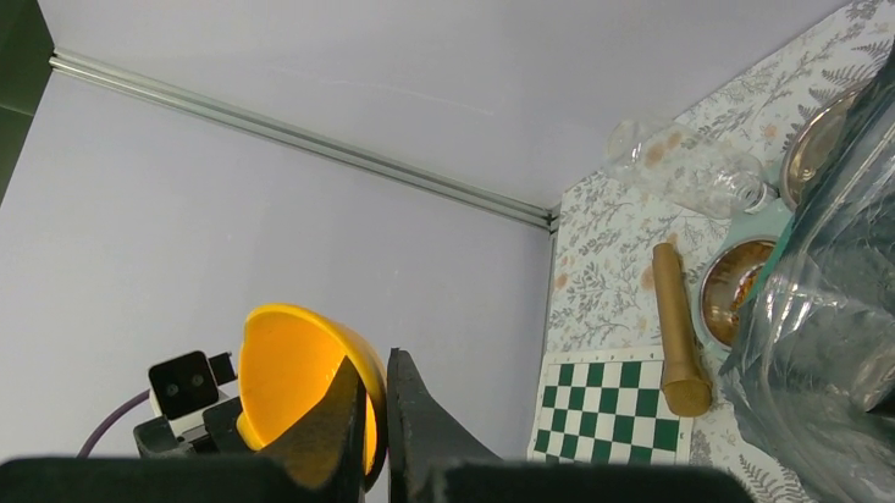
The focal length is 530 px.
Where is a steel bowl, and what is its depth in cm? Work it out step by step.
Pixel: (734, 267)
Opposite edges: (708, 332), (748, 239)
Span in the image = sqrt((748 - 708)**2 + (332 - 239)**2) = 101 px
True span ~ 10.4 cm
Distance from the camera = focal length * true span / span in the image = 530 * 10.4 / 101 = 54.6 cm
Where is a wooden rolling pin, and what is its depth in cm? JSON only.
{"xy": [684, 381], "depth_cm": 58.4}
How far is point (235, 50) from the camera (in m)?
0.799
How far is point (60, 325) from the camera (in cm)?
79.6
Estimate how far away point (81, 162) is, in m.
0.858
